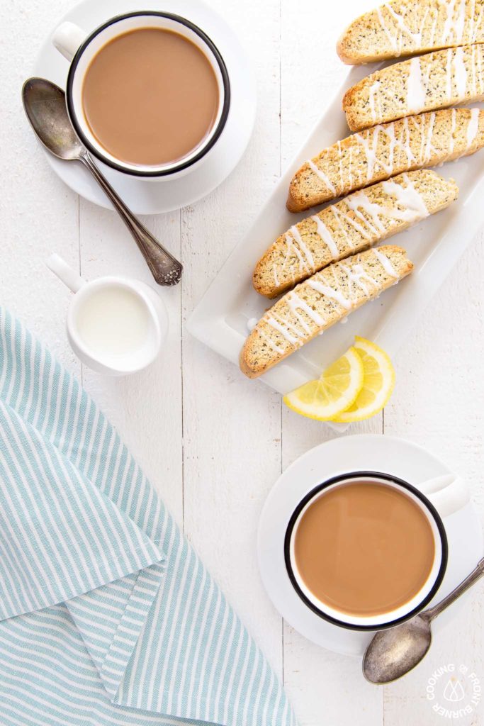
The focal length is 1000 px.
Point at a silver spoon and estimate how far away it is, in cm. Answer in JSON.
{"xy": [72, 150], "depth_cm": 59.1}
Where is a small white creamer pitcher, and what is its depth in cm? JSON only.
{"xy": [113, 321], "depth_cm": 58.1}
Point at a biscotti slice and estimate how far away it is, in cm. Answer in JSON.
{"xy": [351, 227], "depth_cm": 59.4}
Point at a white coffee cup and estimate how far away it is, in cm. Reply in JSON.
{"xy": [434, 511], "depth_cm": 56.1}
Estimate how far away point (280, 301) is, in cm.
59.8
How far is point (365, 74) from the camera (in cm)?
59.3
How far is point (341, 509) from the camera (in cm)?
57.9
